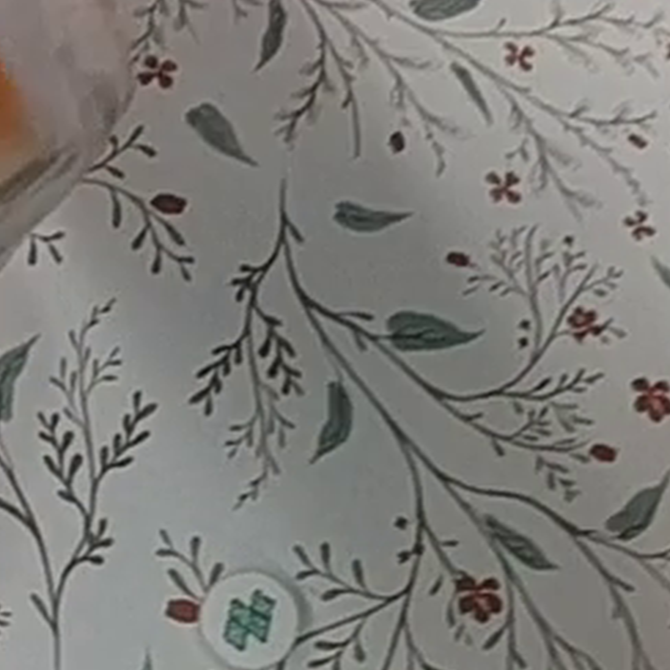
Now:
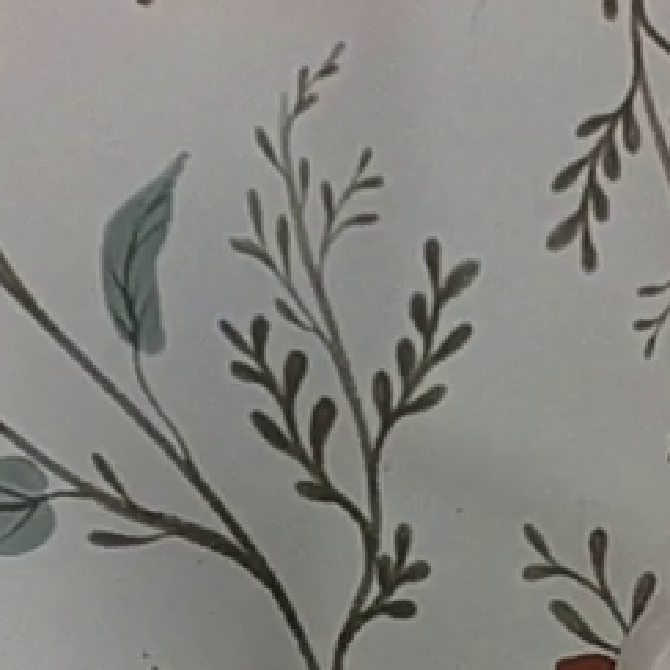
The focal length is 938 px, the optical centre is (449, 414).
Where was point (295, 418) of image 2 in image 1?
[63, 461]
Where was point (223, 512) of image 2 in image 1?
[22, 498]
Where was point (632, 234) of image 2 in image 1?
[231, 401]
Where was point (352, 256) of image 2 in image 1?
[102, 394]
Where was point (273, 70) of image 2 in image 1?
[82, 305]
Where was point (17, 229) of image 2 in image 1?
out of view
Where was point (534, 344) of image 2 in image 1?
[176, 445]
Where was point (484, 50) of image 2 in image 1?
[177, 310]
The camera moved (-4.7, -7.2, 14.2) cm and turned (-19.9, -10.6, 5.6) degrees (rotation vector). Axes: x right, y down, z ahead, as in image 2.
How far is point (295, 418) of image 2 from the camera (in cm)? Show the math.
Match in image 1: (63, 461)
Lens distortion: too large to triangulate
Estimated depth: about 13.1 cm
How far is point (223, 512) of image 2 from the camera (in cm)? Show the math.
Match in image 1: (22, 498)
Lens distortion: too large to triangulate
Estimated depth: about 13.1 cm
